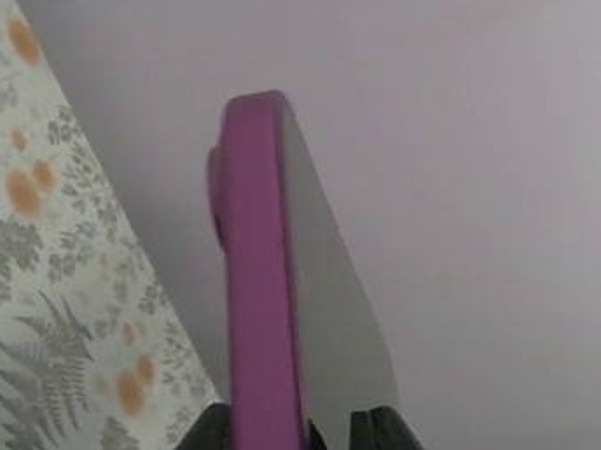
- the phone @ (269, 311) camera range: 0.082 m.
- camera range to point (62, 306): 0.618 m.
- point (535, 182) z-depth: 0.777 m.
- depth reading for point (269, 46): 0.761 m.
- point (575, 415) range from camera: 0.860 m.
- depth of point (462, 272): 0.820 m.
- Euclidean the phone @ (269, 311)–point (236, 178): 0.017 m.
